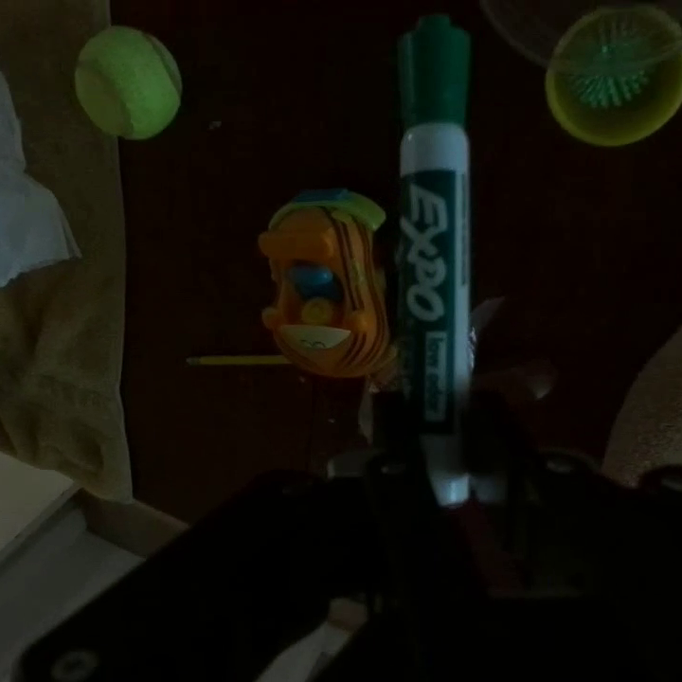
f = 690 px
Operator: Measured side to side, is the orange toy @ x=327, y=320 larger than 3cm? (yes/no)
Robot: Yes.
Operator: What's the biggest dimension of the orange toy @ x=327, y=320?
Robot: 11.2cm.
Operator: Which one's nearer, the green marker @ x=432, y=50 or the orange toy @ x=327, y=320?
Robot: The green marker.
